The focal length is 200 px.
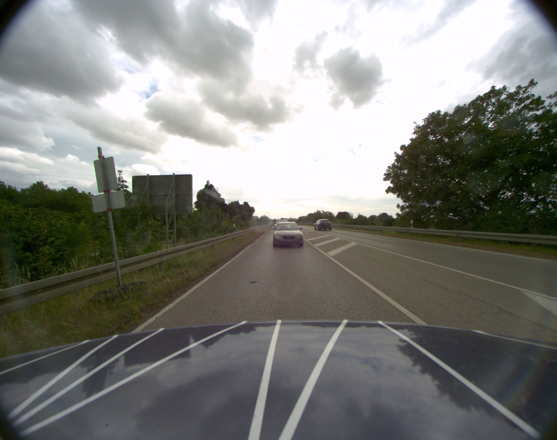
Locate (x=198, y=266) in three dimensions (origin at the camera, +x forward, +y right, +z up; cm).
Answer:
(656, -272, -149)

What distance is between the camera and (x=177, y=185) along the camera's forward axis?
736 cm

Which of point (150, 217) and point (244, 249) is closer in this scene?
point (150, 217)

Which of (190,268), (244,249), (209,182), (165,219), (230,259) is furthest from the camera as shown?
(209,182)

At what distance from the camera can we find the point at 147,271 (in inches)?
186

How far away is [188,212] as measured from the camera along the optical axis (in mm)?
7342

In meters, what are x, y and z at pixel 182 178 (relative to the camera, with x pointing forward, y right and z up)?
(7.30, -3.60, 1.64)

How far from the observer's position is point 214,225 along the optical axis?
56.4ft

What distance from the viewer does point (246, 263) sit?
7.70m

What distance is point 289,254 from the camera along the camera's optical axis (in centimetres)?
921

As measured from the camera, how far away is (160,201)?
24.3 feet

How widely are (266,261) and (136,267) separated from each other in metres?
4.40

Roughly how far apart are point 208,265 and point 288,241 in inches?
199

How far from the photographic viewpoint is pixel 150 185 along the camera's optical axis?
7593 millimetres

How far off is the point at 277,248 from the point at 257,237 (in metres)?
6.67

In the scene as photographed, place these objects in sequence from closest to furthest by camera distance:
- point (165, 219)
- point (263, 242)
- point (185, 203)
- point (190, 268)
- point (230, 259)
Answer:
point (190, 268) → point (165, 219) → point (185, 203) → point (230, 259) → point (263, 242)

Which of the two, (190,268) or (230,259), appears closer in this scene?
(190,268)

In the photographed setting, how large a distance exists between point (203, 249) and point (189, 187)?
8.33 ft

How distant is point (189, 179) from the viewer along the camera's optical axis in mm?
7336

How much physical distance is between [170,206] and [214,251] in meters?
2.94

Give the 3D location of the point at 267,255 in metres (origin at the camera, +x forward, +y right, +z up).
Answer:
(9.35, -0.60, -1.58)

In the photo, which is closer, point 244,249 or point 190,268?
point 190,268

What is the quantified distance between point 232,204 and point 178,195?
43.3 m
